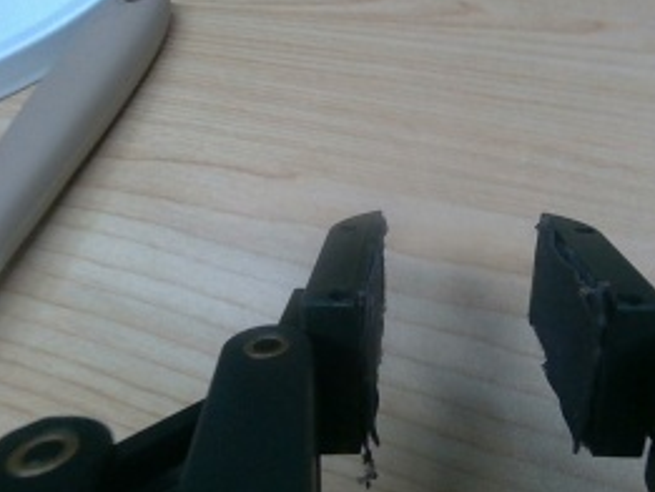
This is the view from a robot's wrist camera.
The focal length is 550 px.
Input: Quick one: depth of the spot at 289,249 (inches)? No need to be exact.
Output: 6 in.
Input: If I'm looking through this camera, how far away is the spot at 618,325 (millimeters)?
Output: 66 mm.
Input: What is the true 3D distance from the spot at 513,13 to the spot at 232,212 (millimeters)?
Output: 129 mm.
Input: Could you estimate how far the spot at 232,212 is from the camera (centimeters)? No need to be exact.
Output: 16 cm.
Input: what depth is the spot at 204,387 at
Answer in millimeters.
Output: 134 mm.
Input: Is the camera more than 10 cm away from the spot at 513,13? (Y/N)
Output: Y.
